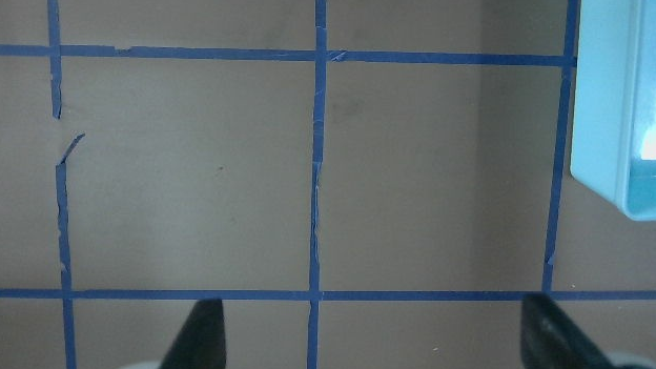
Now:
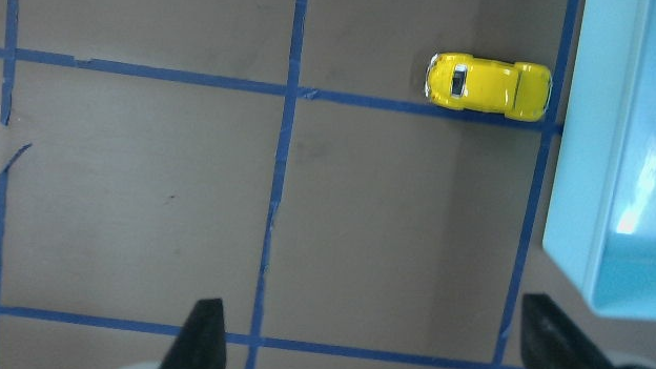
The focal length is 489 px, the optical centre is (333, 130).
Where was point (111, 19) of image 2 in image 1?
[146, 7]
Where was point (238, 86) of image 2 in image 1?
[271, 57]
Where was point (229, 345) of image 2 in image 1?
[290, 302]
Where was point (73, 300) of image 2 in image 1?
[139, 277]
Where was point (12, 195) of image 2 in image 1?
[71, 184]
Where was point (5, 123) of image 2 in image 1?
[57, 117]
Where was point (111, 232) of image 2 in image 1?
[168, 209]
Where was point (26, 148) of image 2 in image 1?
[80, 138]
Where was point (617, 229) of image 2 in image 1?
[641, 153]
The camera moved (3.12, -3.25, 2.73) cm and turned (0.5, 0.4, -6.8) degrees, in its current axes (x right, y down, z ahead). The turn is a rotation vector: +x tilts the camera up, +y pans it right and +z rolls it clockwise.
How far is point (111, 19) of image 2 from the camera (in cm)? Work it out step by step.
Same point in image 1: (146, 7)
Lens distortion: small
With the camera's turn undone = (146, 7) rotated by (-0.5, -0.4, 6.8) degrees = (158, -10)
Parallax in x = 158 − 111 = 47 px
Pixels from centre = 158 − 333 = -175 px
Depth = (focal length × move right − pixels from centre × move ahead) ÷ parallax = (489 × 3.12 − (-175) × 2.73) ÷ 47 = (1525.68 − (-477.75)) ÷ 47 = 2003.43 ÷ 47 = 42.6 cm
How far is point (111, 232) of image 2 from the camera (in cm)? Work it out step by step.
Same point in image 1: (168, 209)
Lens distortion: small
With the camera's turn undone = (168, 209) rotated by (-0.5, -0.4, 6.8) degrees = (155, 193)
Parallax in x = 155 − 111 = 44 px
Pixels from centre = 155 − 333 = -178 px
Depth = (focal length × move right − pixels from centre × move ahead) ÷ parallax = (489 × 3.12 − (-178) × 2.73) ÷ 44 = (1525.68 − (-485.94)) ÷ 44 = 2011.62 ÷ 44 = 45.7 cm
